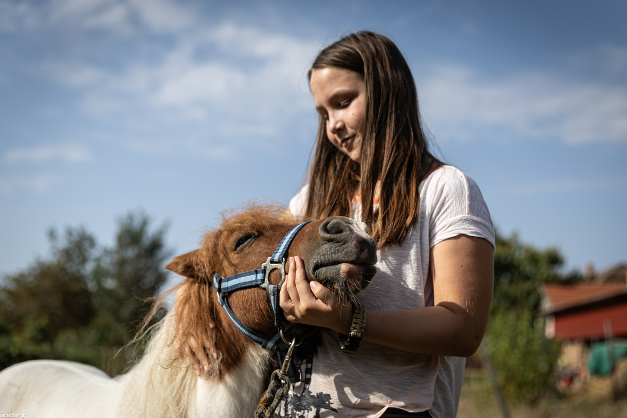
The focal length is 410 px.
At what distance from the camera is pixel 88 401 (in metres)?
2.10

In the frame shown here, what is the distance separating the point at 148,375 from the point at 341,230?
1.08 m

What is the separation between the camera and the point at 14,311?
21286mm

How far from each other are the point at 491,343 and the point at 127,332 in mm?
9795

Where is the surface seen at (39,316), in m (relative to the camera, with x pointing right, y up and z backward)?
(-14.59, -5.72, -22.09)

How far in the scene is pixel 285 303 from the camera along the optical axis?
4.75 feet

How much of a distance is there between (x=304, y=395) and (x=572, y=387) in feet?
51.1

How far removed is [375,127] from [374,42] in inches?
17.8

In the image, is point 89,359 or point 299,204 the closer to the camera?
point 299,204

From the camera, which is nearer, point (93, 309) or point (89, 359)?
point (89, 359)

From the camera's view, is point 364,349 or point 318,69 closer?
point 364,349

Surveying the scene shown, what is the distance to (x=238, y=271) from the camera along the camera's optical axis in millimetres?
1762

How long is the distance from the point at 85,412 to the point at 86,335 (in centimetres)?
1667

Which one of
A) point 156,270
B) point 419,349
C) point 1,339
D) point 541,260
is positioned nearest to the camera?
point 419,349

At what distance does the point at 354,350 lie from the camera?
1.41 metres

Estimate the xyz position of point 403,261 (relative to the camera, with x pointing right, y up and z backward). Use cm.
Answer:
(36, -21, -166)

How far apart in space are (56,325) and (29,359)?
22.3 meters

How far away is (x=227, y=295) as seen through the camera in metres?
1.76

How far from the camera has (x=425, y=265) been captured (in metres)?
1.65

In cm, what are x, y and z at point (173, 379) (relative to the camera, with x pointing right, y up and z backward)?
(-58, -70, -171)

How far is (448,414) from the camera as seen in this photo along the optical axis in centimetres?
158

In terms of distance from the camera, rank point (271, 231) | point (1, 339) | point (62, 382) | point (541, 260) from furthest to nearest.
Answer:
1. point (541, 260)
2. point (1, 339)
3. point (62, 382)
4. point (271, 231)

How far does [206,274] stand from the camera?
1862 millimetres
